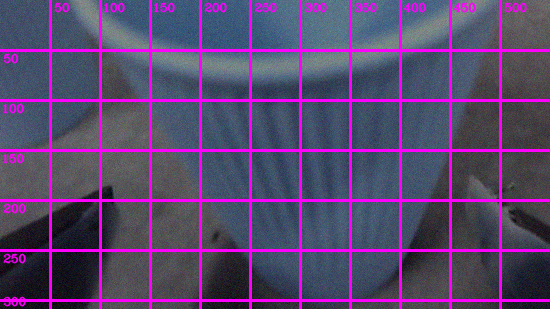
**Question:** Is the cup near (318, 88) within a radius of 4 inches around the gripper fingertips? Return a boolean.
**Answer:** True

